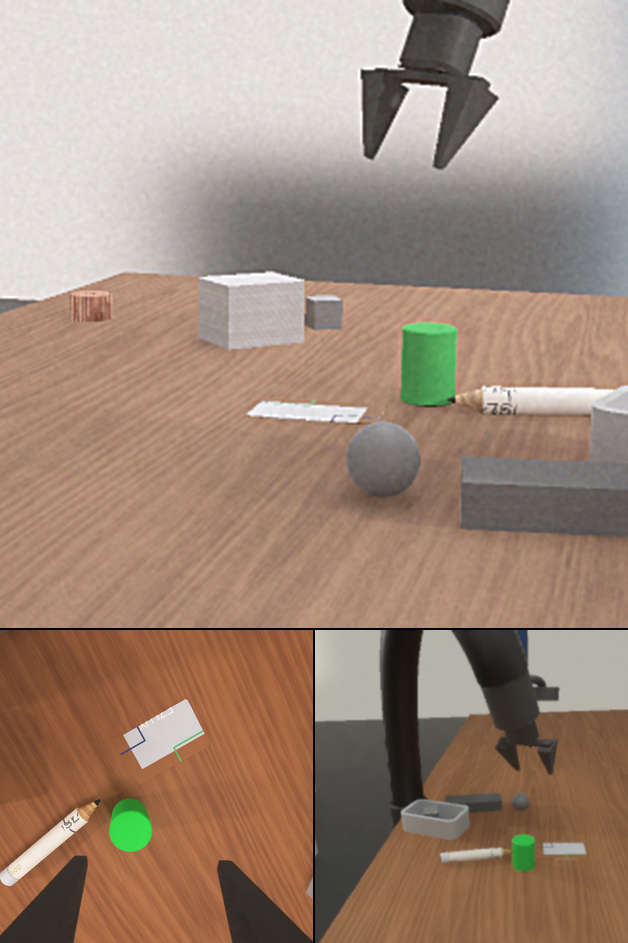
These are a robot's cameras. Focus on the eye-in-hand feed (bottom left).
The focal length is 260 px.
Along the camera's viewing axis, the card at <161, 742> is 266 millimeters out.
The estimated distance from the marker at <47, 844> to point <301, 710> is 295 millimeters.
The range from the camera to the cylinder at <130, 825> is 223 millimeters.
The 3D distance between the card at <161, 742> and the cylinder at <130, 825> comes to 95 millimeters.
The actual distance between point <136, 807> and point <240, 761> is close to 124 millimeters.
